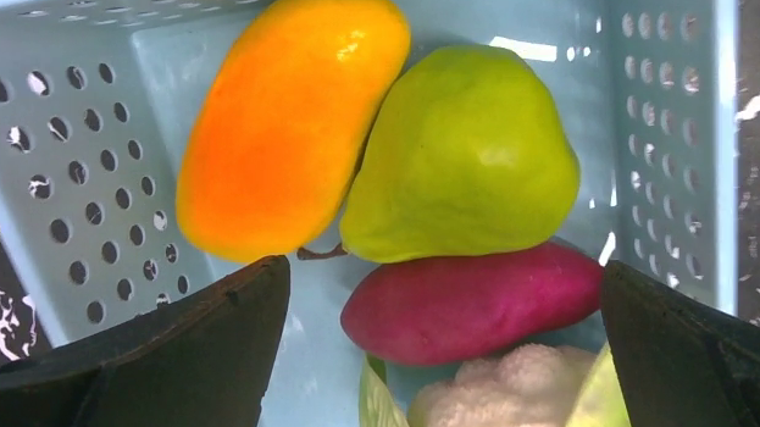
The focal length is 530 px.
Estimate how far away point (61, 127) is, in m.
0.171
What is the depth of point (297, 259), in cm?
24.2
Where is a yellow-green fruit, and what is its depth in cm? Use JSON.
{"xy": [465, 186], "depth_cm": 15.8}
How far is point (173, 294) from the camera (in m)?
0.215
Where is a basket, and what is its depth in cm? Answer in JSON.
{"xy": [613, 51], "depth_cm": 20.7}
